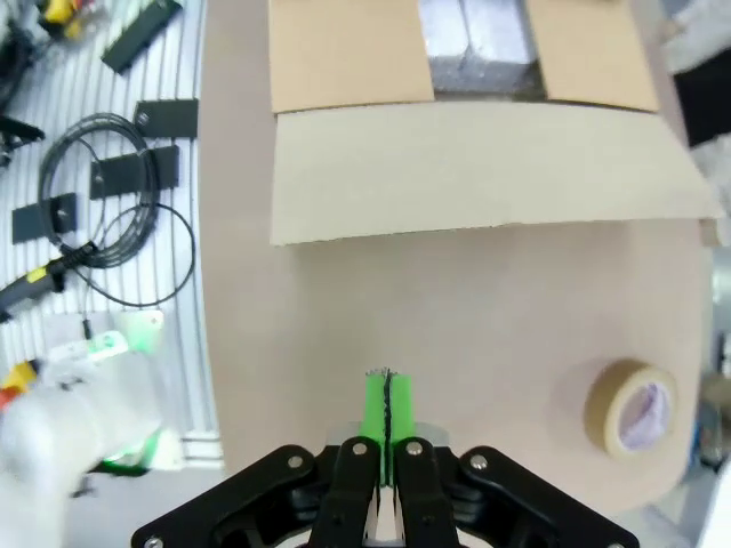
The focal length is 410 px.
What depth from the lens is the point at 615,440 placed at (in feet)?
1.190

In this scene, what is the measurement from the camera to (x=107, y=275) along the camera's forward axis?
528 millimetres

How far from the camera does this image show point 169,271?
0.536m

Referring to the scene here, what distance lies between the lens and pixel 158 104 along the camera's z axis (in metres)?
0.511

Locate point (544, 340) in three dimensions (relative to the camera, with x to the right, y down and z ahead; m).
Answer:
(0.182, 0.059, 0.404)

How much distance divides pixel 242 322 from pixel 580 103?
1.218ft

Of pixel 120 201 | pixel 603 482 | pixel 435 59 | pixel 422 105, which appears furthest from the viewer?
pixel 120 201

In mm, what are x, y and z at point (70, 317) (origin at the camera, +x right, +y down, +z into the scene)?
(-452, 51, 514)

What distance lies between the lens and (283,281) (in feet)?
1.288

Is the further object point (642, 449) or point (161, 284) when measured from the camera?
point (161, 284)

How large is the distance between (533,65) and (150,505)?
784 mm

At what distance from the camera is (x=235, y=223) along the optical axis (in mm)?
389

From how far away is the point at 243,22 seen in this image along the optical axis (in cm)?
37.9

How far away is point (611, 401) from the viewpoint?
365 millimetres

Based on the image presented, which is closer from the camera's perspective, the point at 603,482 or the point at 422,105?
the point at 422,105

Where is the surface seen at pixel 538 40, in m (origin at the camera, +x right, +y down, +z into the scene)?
(0.144, -0.207, 0.289)

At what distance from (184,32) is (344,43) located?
1.342 feet

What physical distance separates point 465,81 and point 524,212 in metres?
0.209

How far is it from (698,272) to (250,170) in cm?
54.3

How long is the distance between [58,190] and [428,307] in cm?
59.0

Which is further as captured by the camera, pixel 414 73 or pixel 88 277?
pixel 88 277

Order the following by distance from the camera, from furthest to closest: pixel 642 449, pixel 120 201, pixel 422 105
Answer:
1. pixel 120 201
2. pixel 642 449
3. pixel 422 105

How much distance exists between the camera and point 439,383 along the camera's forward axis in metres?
0.401
